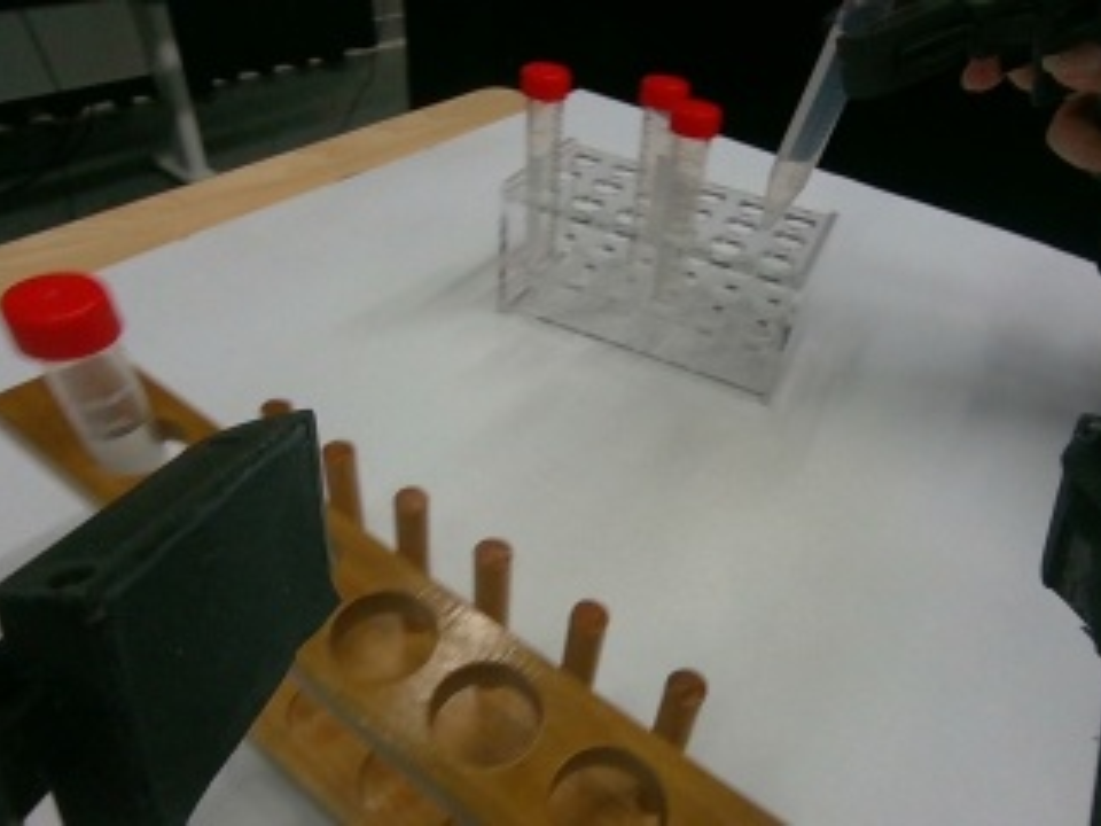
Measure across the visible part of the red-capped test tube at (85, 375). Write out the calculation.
True size ≈ 1.9 cm
Endpoints: (52, 394), (127, 353)
Size in the image = sqrt((127 - 52)^2 + (394 - 353)^2) = 85 px
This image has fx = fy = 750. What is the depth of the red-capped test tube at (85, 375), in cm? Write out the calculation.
Distance = focal length * true size / size in the image = 750 * 1.9 / 85 = 16.8 cm
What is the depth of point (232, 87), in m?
2.225
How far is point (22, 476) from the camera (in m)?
0.290
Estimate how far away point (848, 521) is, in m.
0.321
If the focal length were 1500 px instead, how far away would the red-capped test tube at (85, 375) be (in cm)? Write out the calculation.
Distance = focal length * true size / size in the image = 1500 * 1.9 / 85 = 33.5 cm
